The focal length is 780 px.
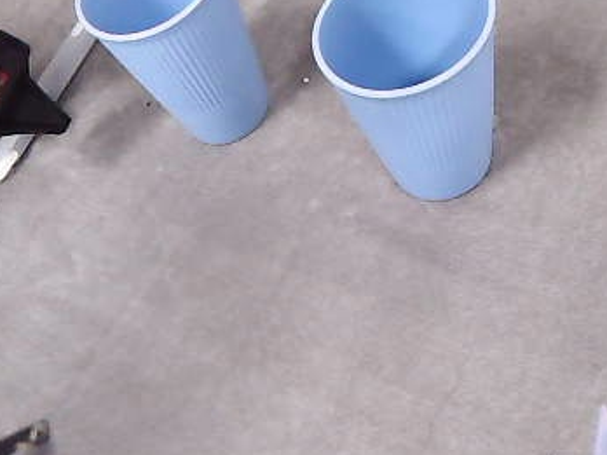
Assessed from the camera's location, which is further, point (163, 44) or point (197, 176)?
point (197, 176)

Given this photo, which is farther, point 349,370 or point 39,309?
point 39,309

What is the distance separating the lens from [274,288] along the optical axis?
1.430ft

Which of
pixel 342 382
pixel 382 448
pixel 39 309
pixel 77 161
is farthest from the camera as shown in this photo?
pixel 77 161

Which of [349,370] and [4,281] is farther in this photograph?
[4,281]

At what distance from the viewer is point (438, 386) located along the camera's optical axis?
377 mm

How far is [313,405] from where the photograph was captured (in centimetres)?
39.4

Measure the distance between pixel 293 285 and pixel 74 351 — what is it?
0.446 feet

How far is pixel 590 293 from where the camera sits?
1.232ft

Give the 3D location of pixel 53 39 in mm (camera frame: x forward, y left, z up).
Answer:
(603, 183, 137)

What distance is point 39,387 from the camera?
453mm

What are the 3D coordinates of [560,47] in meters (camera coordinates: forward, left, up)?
(0.452, -0.146, 0.102)

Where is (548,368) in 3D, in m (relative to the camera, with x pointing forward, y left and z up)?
(0.364, -0.116, -0.067)

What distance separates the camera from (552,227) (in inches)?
15.72

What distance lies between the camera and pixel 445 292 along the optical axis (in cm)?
40.1

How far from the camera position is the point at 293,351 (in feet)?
1.354

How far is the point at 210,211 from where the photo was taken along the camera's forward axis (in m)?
0.477

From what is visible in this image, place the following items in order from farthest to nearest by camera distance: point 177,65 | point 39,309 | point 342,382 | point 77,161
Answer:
point 77,161 > point 39,309 > point 177,65 > point 342,382

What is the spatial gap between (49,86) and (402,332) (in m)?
0.322

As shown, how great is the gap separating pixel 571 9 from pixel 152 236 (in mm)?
280

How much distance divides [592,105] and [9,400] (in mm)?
366

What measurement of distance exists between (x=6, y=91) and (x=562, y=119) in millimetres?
327
